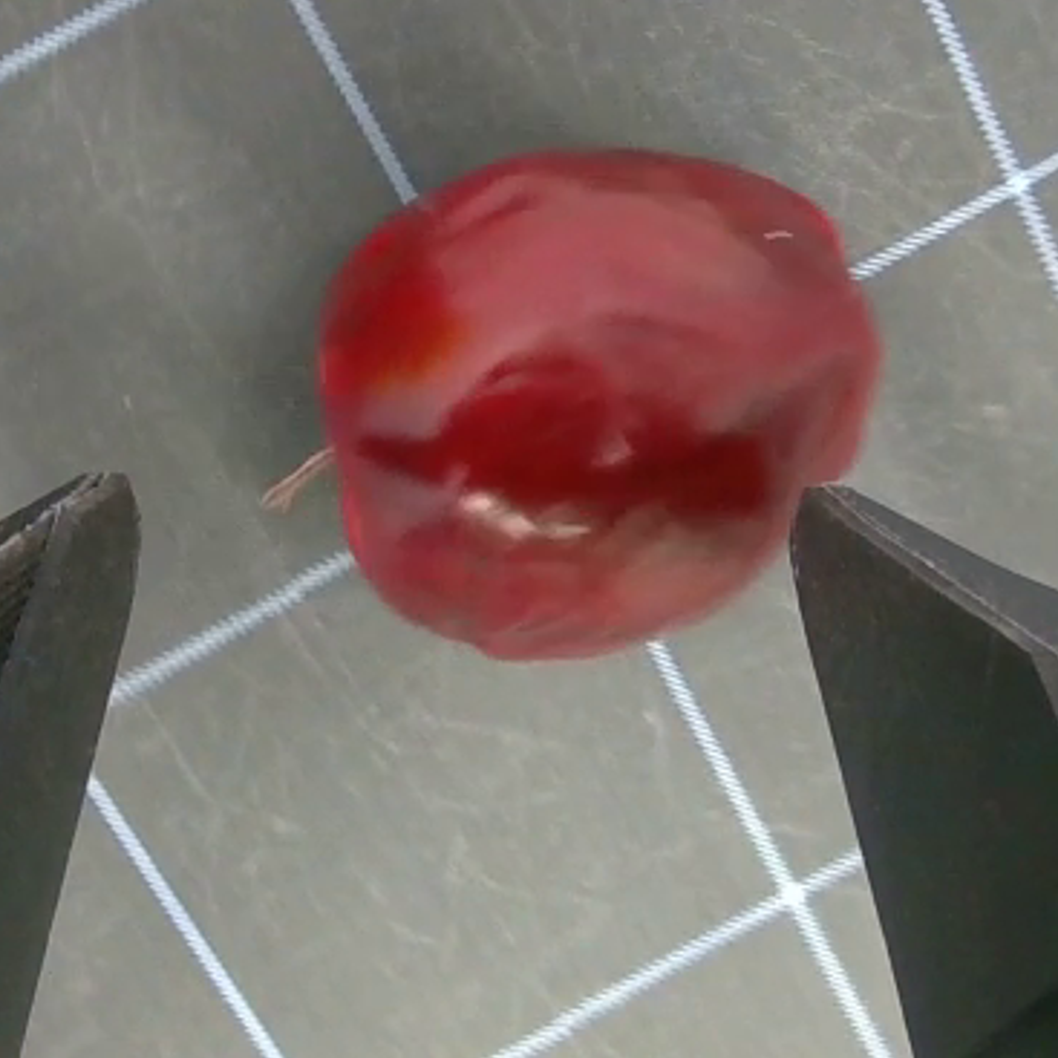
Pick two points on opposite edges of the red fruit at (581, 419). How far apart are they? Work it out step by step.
Physical size ≈ 8.1 cm
Edge pixels: (521, 658), (648, 155)
Size in the image = √((648 − 521)² + (658 − 155)²) = 519 px
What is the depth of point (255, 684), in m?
0.218
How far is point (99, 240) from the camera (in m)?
0.206
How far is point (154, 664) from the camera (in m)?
0.216
